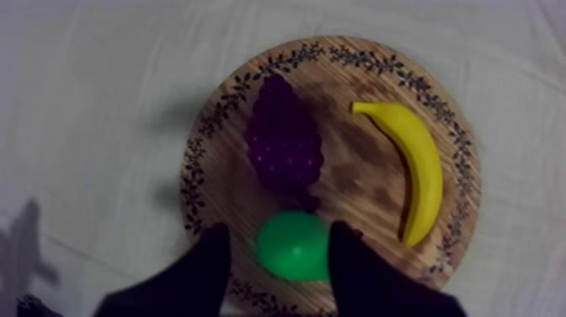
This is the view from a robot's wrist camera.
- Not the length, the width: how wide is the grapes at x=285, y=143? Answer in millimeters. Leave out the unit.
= 61
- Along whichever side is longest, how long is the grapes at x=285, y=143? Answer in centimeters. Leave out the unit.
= 11.6
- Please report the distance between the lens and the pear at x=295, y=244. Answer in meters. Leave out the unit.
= 0.256
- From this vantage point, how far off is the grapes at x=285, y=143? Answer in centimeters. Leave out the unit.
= 26.8
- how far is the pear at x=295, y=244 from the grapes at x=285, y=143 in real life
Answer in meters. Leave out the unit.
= 0.082
